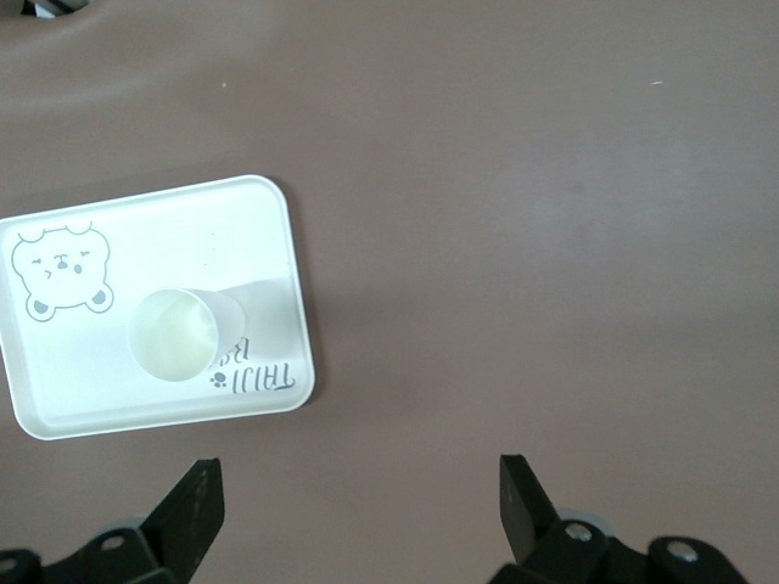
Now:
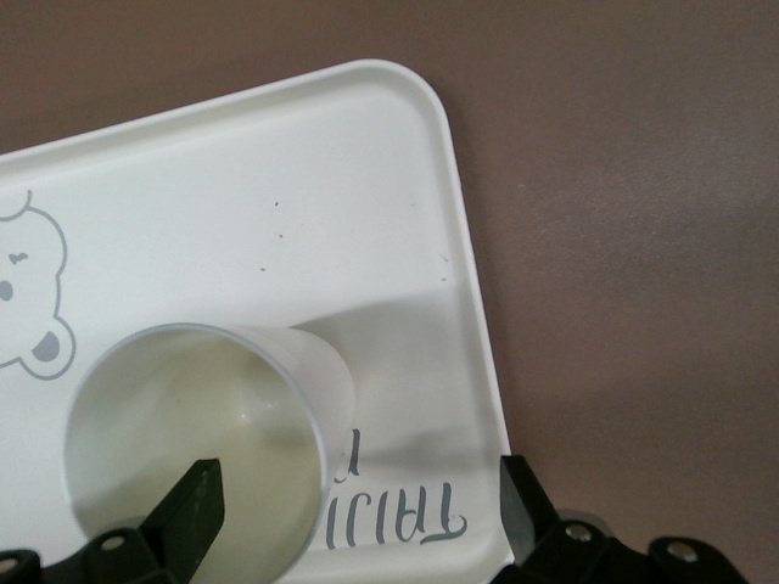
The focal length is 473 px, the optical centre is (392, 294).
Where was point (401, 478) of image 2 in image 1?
[266, 361]
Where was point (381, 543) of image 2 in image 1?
[257, 390]
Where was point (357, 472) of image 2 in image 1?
[247, 358]
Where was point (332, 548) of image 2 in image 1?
[235, 393]
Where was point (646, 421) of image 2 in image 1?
[371, 337]
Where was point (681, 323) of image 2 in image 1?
[385, 295]
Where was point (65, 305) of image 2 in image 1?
[108, 277]
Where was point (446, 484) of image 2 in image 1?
[285, 363]
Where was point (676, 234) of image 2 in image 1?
[384, 256]
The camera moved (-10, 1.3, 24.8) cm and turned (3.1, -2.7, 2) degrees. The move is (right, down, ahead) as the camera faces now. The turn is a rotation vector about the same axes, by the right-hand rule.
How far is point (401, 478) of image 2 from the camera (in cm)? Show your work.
Same point in image 1: (266, 361)
Lens distortion: small
Corrected for the turn = (266, 361) rotated by (-3.1, 2.7, -2) degrees = (291, 390)
Disparity in x = 291 − 401 = -110 px
Pixels from centre = 291 − 392 = -101 px
Depth = (focal length × move right − pixels from centre × move ahead) ÷ disparity = (473 × (-10) − (-101) × 24.8) ÷ (-110) = (-4730 − (-2504.8)) ÷ (-110) = -2225.2 ÷ (-110) = 20.2 cm
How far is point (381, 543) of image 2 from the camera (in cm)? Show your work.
Same point in image 1: (257, 390)
Lens distortion: small
Corrected for the turn = (257, 390) rotated by (-3.1, 2.7, -2) degrees = (283, 420)
Disparity in y = 420 − 543 = -123 px
Pixels from centre = 420 − 294 = 126 px
Depth = (focal length × move down − pixels from centre × move ahead) ÷ disparity = (473 × 1.3 − 126 × 24.8) ÷ (-123) = (614.9 − 3124.8) ÷ (-123) = -2509.9 ÷ (-123) = 20.4 cm
